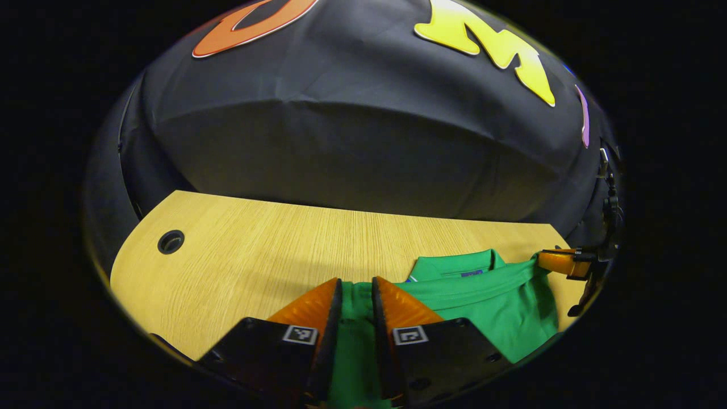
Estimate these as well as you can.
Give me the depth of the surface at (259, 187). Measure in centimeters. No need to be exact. ~25 centimeters
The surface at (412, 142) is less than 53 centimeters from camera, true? yep
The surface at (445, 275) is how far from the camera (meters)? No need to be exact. ~0.18 meters
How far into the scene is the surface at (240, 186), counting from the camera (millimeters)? ~244 millimeters
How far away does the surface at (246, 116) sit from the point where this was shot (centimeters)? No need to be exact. ~18 centimeters
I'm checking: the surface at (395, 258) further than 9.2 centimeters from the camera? yep
